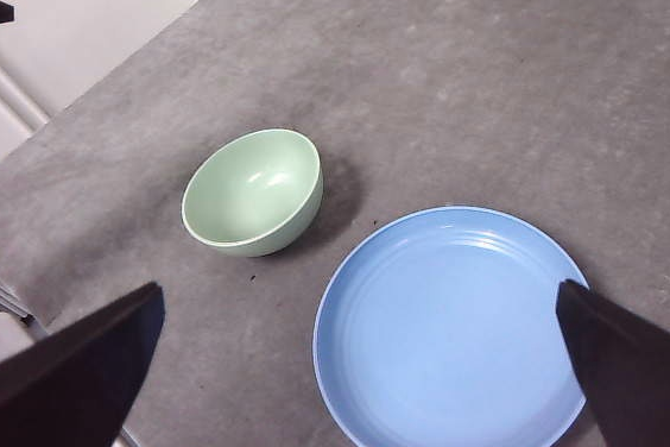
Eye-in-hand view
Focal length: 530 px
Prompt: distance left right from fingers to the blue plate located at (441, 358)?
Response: Right 6 centimeters.

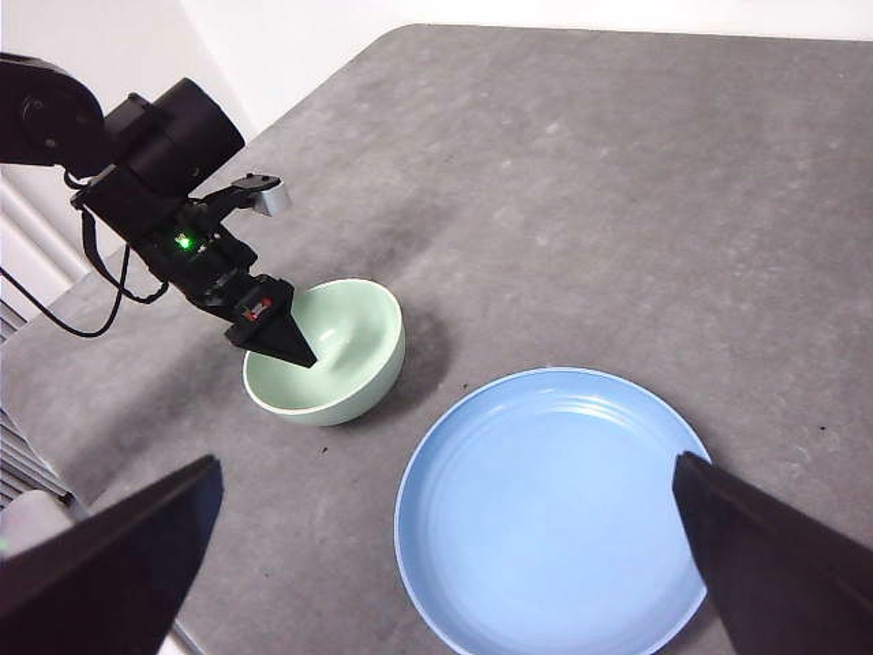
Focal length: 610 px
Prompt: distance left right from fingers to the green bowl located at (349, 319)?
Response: Left 9 centimeters.

